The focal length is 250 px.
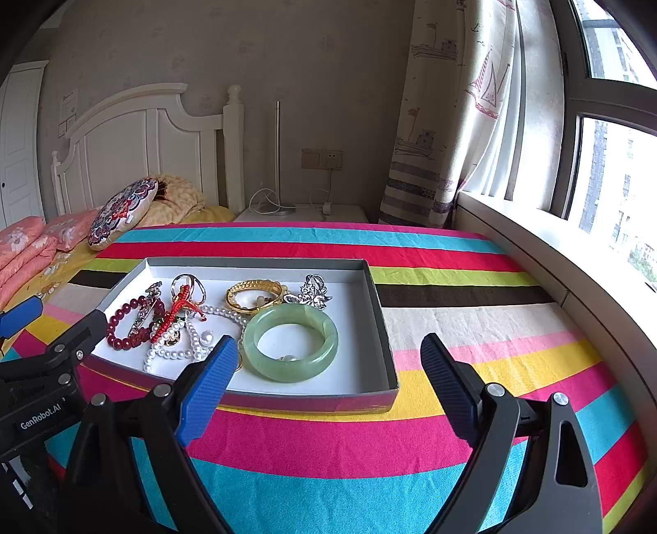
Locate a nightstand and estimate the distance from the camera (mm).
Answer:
[304, 214], 974 mm

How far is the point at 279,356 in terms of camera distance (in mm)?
200

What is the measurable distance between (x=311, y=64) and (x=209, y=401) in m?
1.167

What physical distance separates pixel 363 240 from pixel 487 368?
0.934 ft

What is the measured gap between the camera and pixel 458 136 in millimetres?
469

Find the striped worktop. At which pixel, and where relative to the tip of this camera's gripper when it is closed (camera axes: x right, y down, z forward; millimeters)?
(452, 312), offset (136, 10, 130)

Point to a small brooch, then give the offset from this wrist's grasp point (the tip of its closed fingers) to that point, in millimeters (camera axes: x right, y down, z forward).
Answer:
(314, 291), offset (-17, -17, 130)

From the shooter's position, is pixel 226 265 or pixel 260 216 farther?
pixel 260 216

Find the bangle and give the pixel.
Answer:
[290,343]

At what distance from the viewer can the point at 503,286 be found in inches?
12.23

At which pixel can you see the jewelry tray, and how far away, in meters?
(382,329), 0.197 meters

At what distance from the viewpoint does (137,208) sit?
2.232 ft

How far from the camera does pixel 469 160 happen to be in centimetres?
52.6

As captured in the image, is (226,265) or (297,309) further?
(226,265)

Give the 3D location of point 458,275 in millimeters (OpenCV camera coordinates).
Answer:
(183, 5, 331)

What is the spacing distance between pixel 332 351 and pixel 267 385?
57 mm

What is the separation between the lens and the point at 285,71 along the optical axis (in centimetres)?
80.7

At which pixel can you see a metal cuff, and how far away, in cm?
[255,297], 26.4 cm

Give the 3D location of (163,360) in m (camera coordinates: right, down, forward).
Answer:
(-0.148, 0.078, 0.178)

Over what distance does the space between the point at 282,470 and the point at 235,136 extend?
1.119 m

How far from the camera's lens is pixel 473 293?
0.291 metres

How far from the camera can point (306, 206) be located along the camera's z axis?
107.1 cm
